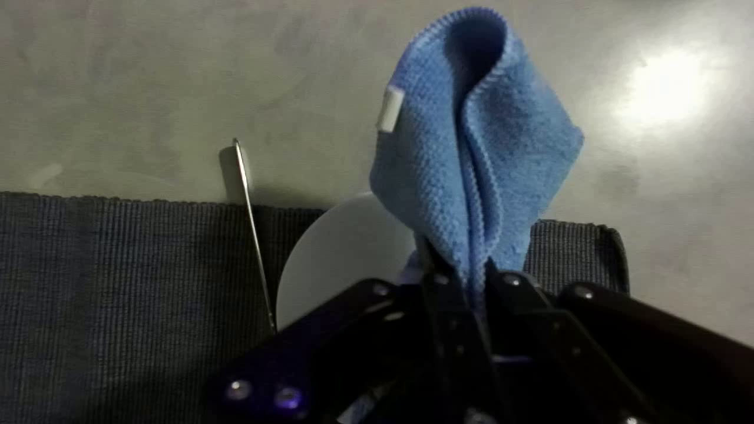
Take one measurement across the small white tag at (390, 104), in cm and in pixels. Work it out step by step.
Physical size ≈ 1.5 cm
Opposite edges: (383, 133), (396, 87)
Size in pixels = √((396 - 383)² + (133 - 87)²) = 48 px
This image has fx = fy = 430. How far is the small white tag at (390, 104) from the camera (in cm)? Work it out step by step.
Distance from the camera = focal length · physical size / size in pixels = 430 · 1.5 / 48 = 13.4 cm
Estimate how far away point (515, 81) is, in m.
0.141
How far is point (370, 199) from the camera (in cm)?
25.3
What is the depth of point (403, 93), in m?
0.140
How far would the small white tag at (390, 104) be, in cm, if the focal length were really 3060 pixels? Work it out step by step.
Distance from the camera = focal length · physical size / size in pixels = 3060 · 1.5 / 48 = 95.6 cm
